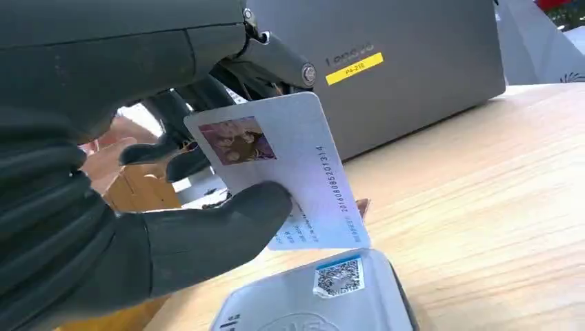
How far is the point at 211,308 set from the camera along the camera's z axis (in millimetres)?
219

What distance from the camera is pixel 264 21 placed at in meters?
0.352

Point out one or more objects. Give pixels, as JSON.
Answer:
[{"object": "white card", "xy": [289, 172]}]
